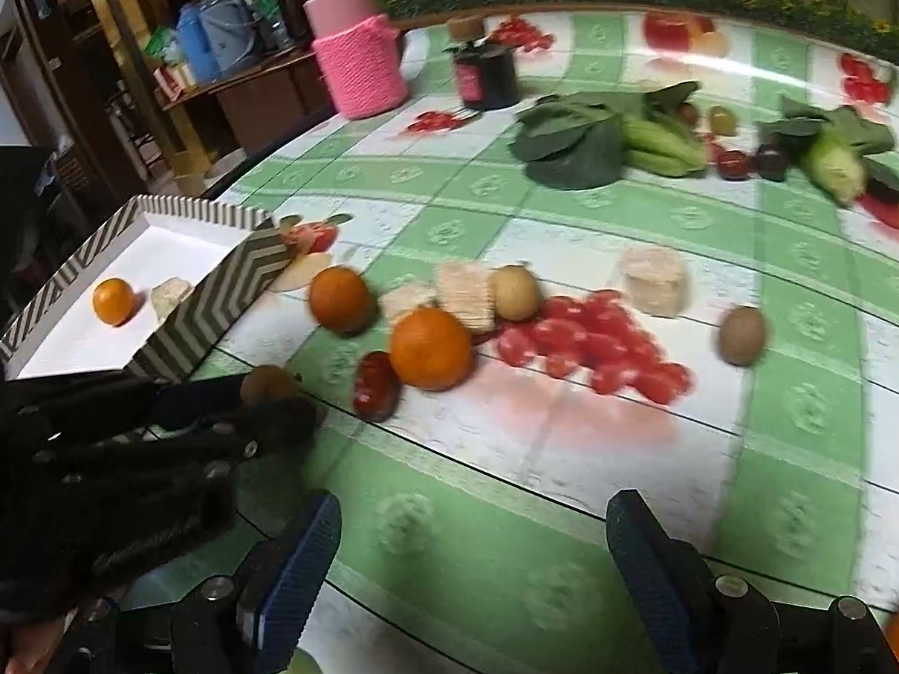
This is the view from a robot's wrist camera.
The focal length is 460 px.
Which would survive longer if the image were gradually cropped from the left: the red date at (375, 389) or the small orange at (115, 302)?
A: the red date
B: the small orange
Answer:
A
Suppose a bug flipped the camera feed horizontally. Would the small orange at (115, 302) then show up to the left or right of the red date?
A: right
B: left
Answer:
A
